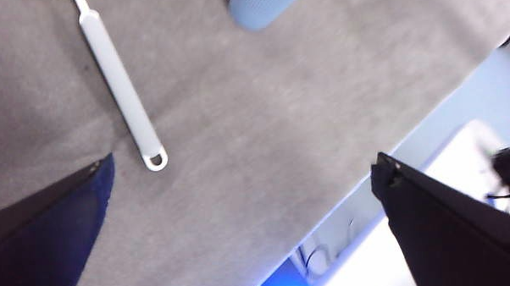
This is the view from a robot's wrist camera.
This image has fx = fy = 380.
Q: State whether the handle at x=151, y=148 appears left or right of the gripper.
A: left
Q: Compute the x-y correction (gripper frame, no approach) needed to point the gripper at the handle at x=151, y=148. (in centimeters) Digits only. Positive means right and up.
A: [-8.4, -9.9]
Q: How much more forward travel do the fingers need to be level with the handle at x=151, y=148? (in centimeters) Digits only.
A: 19.0
